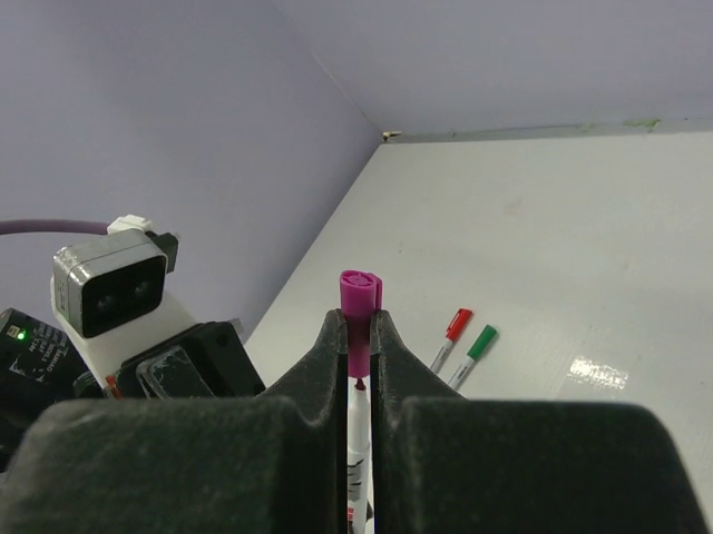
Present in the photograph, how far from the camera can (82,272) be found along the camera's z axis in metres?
0.18

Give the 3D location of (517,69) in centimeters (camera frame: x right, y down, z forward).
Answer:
(20.1, -26.6, 56.7)

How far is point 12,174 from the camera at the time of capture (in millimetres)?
581

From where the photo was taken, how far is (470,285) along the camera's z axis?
53.5 centimetres

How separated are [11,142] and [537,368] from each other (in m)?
0.71

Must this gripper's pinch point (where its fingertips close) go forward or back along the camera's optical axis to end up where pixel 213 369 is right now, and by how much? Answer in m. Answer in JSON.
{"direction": "forward", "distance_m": 0.072}

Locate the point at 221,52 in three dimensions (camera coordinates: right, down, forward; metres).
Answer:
(-0.231, -0.356, 0.701)

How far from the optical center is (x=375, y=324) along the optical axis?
0.418 feet

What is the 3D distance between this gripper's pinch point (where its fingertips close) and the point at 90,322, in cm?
13.1

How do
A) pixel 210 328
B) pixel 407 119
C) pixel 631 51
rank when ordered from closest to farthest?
pixel 210 328 < pixel 631 51 < pixel 407 119

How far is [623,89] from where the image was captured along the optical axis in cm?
50.0

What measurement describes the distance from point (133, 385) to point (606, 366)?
374 millimetres

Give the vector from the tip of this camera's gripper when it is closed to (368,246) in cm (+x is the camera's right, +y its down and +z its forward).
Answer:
(0.8, -5.9, 56.5)

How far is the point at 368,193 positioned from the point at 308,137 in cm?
15.8

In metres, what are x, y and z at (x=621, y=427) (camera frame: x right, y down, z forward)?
(0.020, 0.012, 0.033)

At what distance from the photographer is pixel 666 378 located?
1.154 ft

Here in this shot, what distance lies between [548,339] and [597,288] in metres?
0.07

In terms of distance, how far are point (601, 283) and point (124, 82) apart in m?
0.68

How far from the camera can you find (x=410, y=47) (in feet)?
2.12

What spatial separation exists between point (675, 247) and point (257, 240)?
2.079 ft

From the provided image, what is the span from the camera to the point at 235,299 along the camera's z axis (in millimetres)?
807

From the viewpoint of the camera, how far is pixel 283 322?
2.462ft

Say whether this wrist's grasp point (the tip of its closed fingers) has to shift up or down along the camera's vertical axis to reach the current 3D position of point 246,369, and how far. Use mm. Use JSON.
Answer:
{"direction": "down", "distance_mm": 36}

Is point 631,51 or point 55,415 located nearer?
point 55,415

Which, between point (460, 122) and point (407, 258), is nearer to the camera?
point (407, 258)

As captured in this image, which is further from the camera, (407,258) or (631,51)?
(407,258)

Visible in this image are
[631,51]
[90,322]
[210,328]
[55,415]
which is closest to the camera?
[55,415]
